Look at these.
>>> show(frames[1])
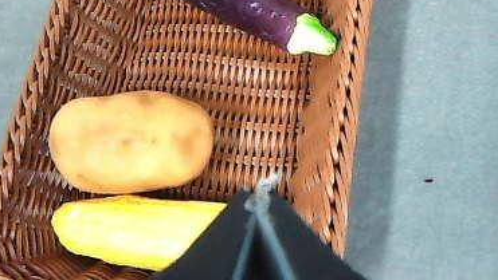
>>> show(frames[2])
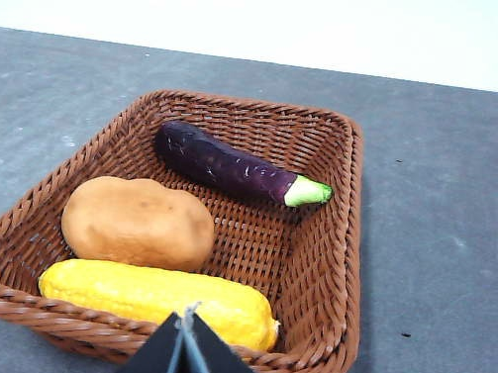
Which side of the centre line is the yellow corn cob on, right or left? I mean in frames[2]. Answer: left
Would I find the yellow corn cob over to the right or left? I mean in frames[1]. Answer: left
